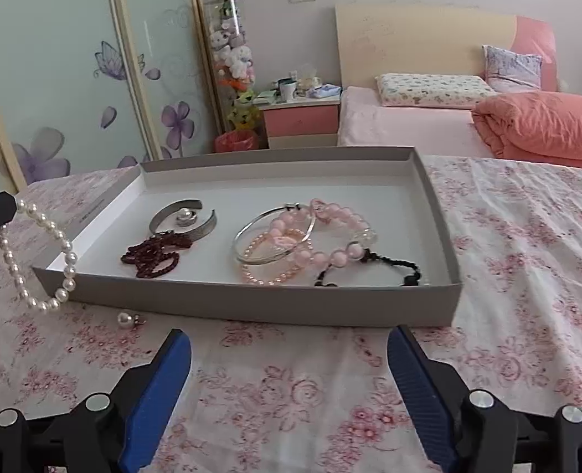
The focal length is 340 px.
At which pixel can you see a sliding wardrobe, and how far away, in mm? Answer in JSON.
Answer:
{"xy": [42, 51], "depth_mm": 840}

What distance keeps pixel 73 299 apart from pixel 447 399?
10.96 inches

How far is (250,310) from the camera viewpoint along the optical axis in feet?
0.65

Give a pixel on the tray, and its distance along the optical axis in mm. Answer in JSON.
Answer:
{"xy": [269, 308], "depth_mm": 195}

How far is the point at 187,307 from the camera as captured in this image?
8.24 inches

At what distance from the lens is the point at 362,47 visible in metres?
1.83

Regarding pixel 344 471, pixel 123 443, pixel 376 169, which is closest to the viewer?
pixel 123 443

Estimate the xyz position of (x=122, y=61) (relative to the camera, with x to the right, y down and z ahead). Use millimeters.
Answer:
(-775, -811, 1293)

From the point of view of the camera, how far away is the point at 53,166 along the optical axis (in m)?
0.99

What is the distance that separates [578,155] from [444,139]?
547 millimetres

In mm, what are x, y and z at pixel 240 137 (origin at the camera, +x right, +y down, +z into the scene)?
(-315, -620, 2070)

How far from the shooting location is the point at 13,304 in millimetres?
247

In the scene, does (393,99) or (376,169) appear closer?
(376,169)

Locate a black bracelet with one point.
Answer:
[369, 270]

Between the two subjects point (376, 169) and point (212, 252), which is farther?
point (376, 169)

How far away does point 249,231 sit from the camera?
0.963ft

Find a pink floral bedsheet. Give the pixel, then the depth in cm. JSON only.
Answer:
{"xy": [568, 300], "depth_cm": 17.8}

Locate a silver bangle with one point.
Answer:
[272,239]

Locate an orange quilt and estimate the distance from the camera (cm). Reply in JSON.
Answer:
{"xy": [562, 131], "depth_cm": 80.4}

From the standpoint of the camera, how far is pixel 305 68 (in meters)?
2.04

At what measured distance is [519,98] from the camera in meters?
0.98

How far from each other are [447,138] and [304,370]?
51.28 inches

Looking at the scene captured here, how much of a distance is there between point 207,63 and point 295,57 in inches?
23.45
